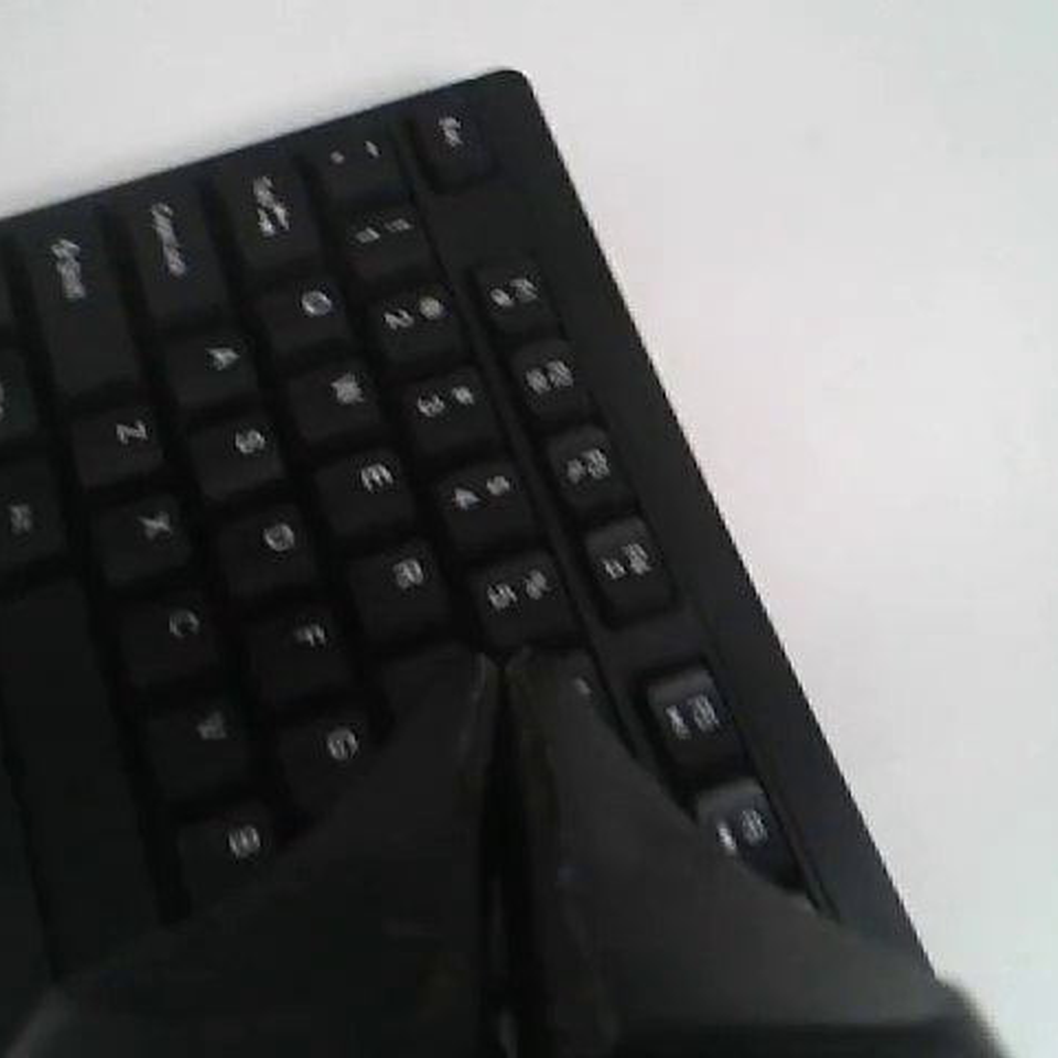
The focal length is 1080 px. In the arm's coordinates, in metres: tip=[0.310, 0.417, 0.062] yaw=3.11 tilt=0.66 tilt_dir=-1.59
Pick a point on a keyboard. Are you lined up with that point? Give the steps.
Keyboard: pixel (239, 439)
Going straight down, the gripper lands at: (485, 803)
Offset right in the image: about -0.046 m
Offset up in the image: about 0.063 m
Image right, in the arm's axes = (cos(yaw), sin(yaw)) = (cos(3.11), sin(3.11)) = (-1.000, 0.032)
Image up, in the arm's axes = (-sin(yaw), cos(yaw)) = (-0.032, -1.000)
Move = offset right * image right + offset up * image up = -0.046 * (-1.000, 0.032) + 0.063 * (-0.032, -1.000) = (0.044, -0.064) m
Target = tip + move = (0.310, 0.417) + (0.044, -0.064) = (0.354, 0.353) m
Distance to move = sqrt(0.044^2 + (-0.064)^2) = 0.078 m
Lined up (within 0.02 m)? 0.078 >= 0.02, so no
